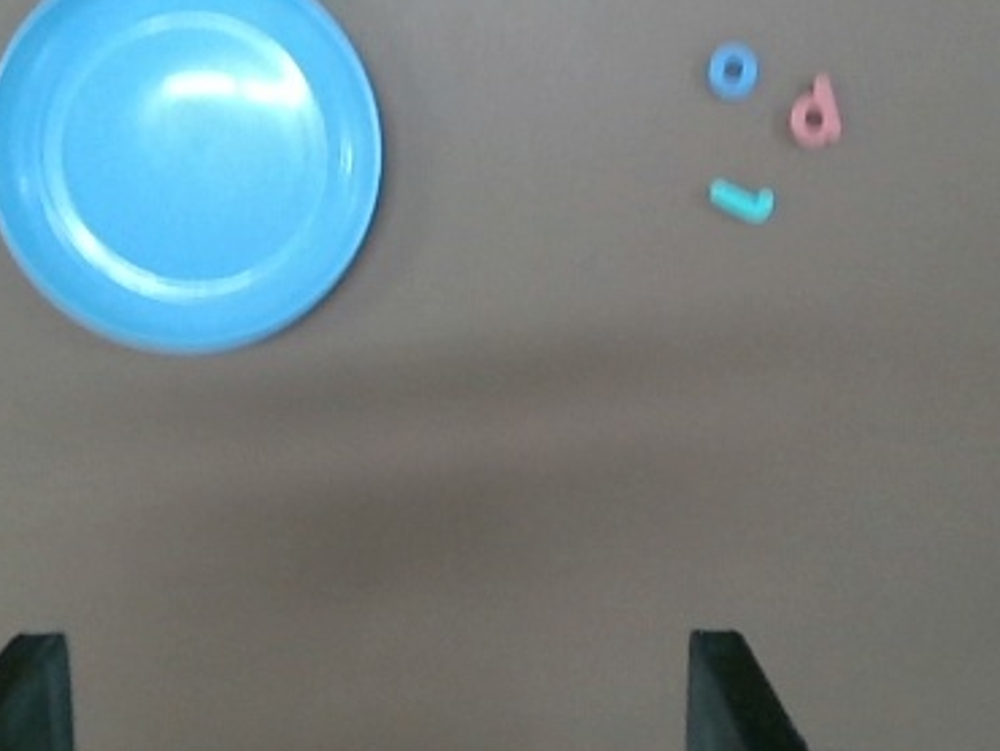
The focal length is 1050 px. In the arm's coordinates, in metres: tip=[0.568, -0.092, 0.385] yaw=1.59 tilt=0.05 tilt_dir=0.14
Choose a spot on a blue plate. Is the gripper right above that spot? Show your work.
Blue plate: pixel (179, 117)
Where the gripper would land: (426, 276)
Offset right in the image: about -0.124 m
Offset up in the image: about 0.085 m
Image right, in the arm's axes = (cos(yaw), sin(yaw)) = (cos(1.59), sin(1.59)) = (-0.019, 1.000)
Image up, in the arm's axes = (-sin(yaw), cos(yaw)) = (-1.000, -0.019)
Move = offset right * image right + offset up * image up = -0.124 * (-0.019, 1.000) + 0.085 * (-1.000, -0.019) = (-0.083, -0.126) m
Goal = tip + move = (0.568, -0.092) + (-0.083, -0.126) = (0.485, -0.218) m
Length of the move = sqrt((-0.083)^2 + (-0.126)^2) = 0.151 m
Lined up (within 0.02 m)? 0.151 >= 0.02, so no
